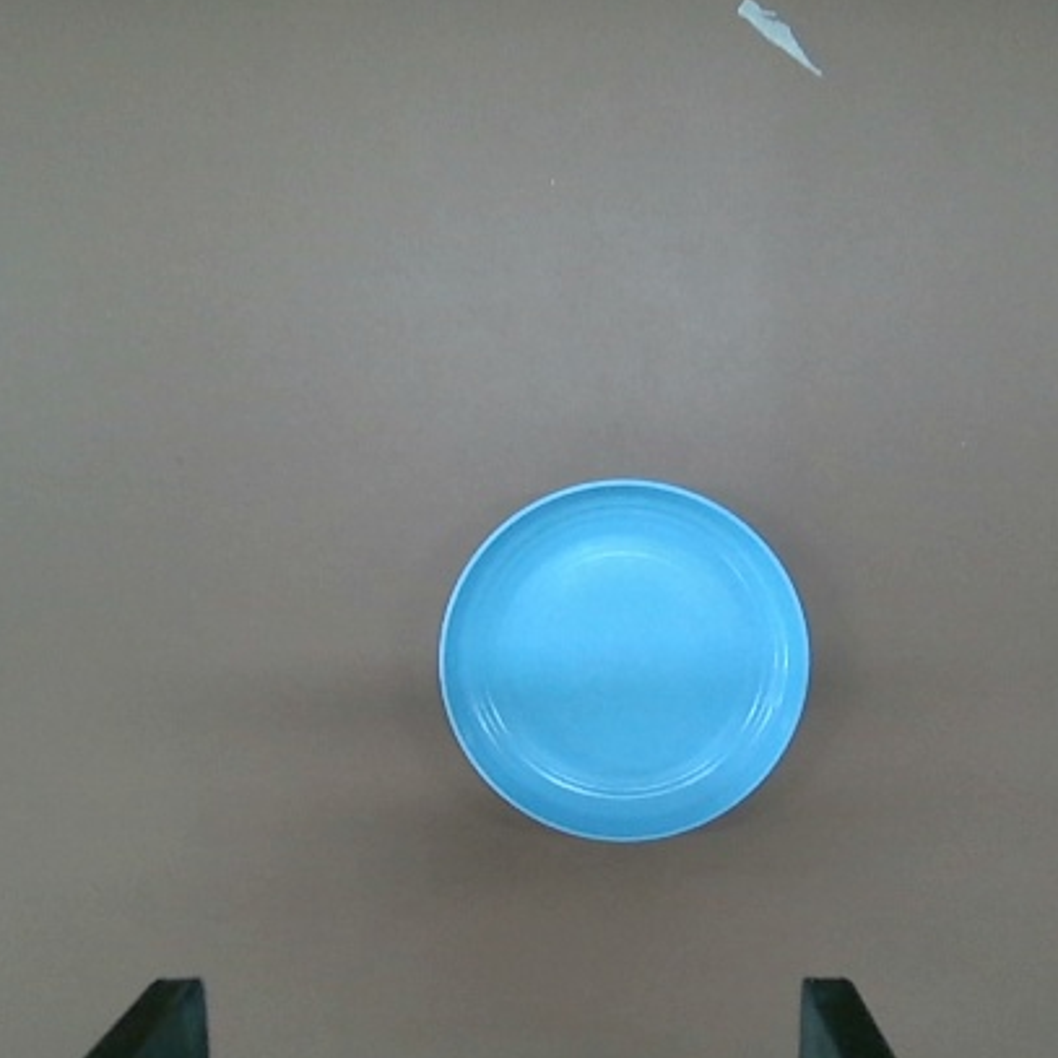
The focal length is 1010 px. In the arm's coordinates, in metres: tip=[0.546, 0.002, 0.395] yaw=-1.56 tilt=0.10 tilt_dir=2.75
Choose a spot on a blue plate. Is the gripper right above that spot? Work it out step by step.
Blue plate: at (622, 635)
Going straight down, the gripper lands at: (578, 604)
Error right in the picture ~ 0.023 m
Error up in the picture ~ -0.018 m
Picture right, in the arm's axes = (cos(yaw), sin(yaw)) = (cos(-1.56), sin(-1.56)) = (0.011, -1.000)
Picture up, in the arm's axes = (-sin(yaw), cos(yaw)) = (1.000, 0.011)
Move = error right * picture right + error up * picture up = 0.023 * (0.011, -1.000) + (-0.018) * (1.000, 0.011) = (-0.018, -0.023) m
Target = tip + move = (0.546, 0.002) + (-0.018, -0.023) = (0.528, -0.021) m
Length of the move = sqrt((-0.018)**2 + (-0.023)**2) = 0.029 m
Lined up (within 0.02 m)? 0.029 >= 0.02, so no
